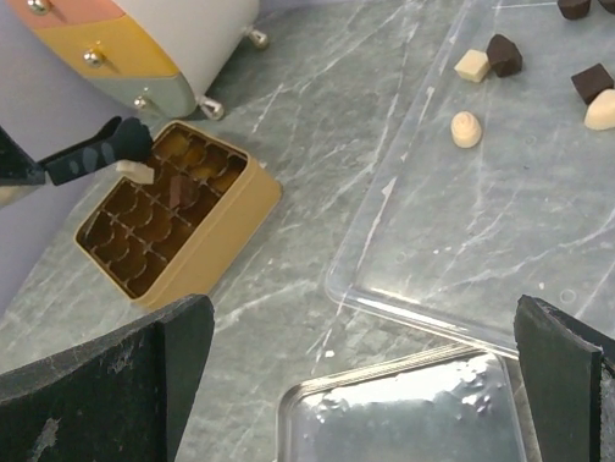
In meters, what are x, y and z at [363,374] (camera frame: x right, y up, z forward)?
(0.044, -0.112, 0.408)

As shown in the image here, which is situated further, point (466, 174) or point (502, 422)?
point (466, 174)

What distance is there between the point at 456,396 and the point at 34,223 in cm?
64.8

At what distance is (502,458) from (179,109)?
1.846ft

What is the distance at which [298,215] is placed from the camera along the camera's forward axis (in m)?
0.543

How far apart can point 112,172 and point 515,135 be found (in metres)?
0.572

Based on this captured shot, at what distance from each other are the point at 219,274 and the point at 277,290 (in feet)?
0.255

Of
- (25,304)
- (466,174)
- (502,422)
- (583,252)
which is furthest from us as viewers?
(25,304)

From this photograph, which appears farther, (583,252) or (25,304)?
(25,304)

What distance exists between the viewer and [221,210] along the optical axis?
52.9 cm

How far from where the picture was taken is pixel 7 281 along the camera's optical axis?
30.20 inches

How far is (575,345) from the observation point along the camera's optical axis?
9.6 centimetres

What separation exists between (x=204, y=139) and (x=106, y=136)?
0.107 m

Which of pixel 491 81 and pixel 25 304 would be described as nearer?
pixel 491 81

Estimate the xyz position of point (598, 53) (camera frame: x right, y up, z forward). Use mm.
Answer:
(259, 159, 443)

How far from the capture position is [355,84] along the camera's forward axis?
0.604 m

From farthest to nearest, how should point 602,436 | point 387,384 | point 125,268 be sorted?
point 125,268, point 387,384, point 602,436

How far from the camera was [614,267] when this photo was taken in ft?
1.125

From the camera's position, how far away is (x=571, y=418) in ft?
0.321

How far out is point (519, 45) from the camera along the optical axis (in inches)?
19.68

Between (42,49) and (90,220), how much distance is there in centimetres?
27.6

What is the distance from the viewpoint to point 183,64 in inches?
24.74

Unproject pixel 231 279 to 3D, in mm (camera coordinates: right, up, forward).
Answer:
(-74, -49, 547)
